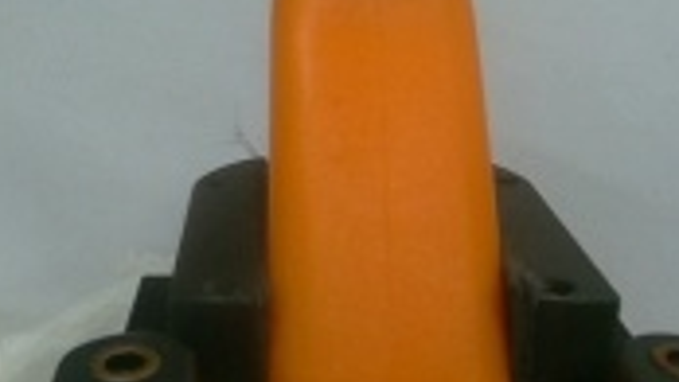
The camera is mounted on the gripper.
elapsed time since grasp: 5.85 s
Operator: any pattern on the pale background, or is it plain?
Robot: plain, no clear pattern
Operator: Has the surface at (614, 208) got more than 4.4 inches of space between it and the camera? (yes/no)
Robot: yes
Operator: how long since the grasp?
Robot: 5.85 s
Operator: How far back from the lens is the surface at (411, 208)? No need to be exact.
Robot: It's roughly 3 inches from the lens.
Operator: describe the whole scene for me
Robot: A smooth orange object runs down the middle of the view, between two dark gripper parts. The gripper has round holes with brass-coloured rims at the lower corners. Behind it all is a plain, pale grey-white background.
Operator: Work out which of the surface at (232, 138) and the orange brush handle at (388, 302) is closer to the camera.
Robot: The orange brush handle at (388, 302) is the nearer one.
